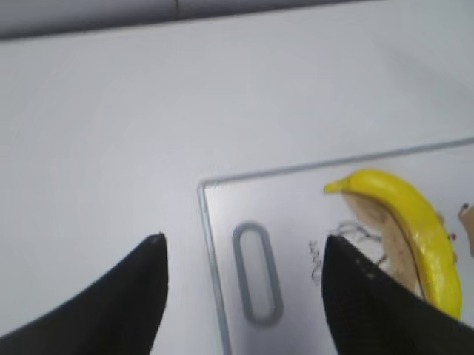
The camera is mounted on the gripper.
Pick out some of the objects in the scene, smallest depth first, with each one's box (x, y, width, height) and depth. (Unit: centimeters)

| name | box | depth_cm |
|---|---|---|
| yellow banana | [324, 169, 138, 150] | 36.4 |
| white cutting board | [199, 138, 275, 217] | 39.8 |

